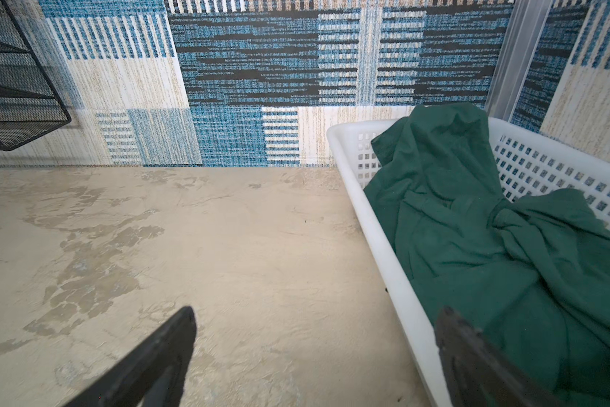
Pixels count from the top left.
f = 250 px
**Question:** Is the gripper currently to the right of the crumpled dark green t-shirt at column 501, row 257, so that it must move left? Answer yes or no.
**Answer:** No

